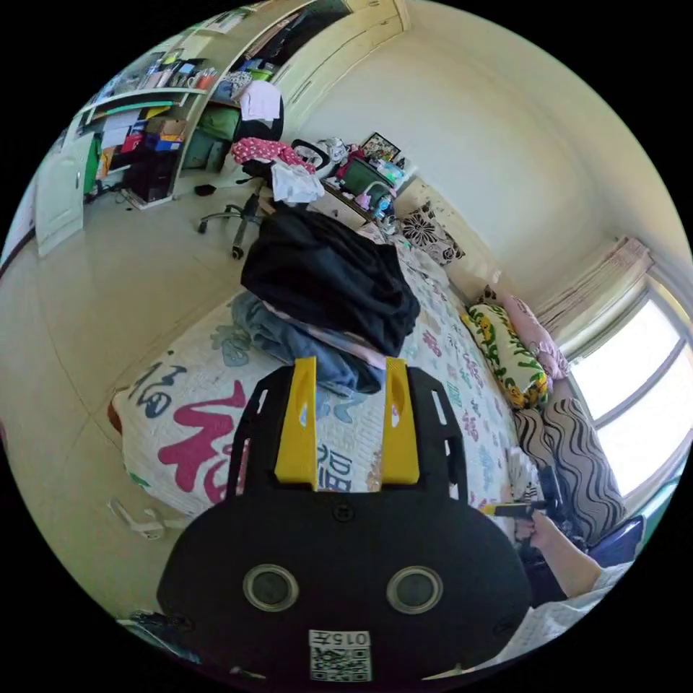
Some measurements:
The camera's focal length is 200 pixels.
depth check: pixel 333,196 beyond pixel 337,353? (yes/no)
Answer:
yes
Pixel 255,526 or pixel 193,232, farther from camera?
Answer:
pixel 193,232
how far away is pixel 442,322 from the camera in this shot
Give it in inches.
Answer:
approximately 46.9 inches
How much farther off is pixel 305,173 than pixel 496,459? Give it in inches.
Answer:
approximately 11.0 inches
